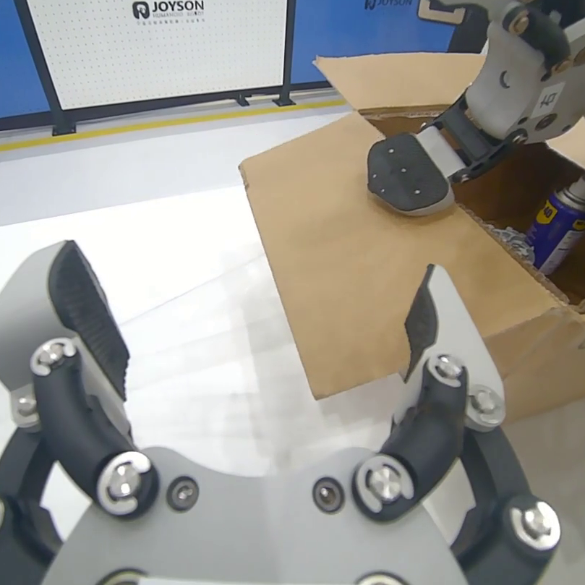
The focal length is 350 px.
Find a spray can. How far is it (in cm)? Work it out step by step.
Position in the image: (563, 222)
Edge pixels: (542, 207), (582, 235)
Apparent size = sqrt((582 - 542)^2 + (235 - 207)^2) = 49 px
Physical size: about 4.7 cm
Distance from the camera = focal length * physical size / apparent size = 350 * 4.7 / 49 = 33.6 cm
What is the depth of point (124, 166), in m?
1.811
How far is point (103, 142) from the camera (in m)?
2.004
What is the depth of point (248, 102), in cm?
245.2
